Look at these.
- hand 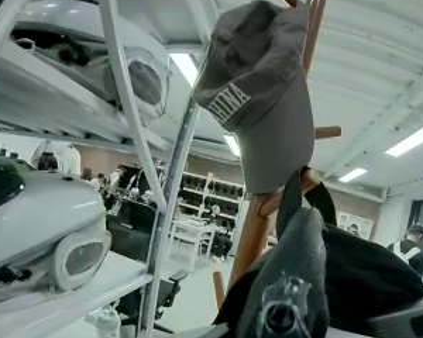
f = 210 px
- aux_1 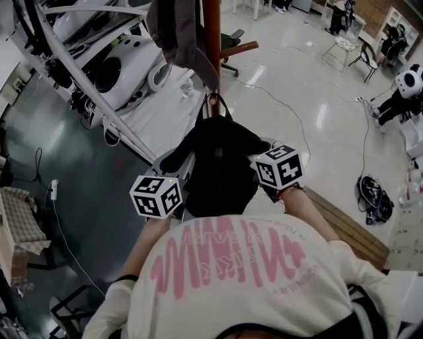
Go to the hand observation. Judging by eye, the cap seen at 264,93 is 0.2 meters from the camera.
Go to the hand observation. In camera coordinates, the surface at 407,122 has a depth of 1.9 meters.
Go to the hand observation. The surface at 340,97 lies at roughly 2.3 meters from the camera.
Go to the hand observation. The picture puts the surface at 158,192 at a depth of 0.6 meters.
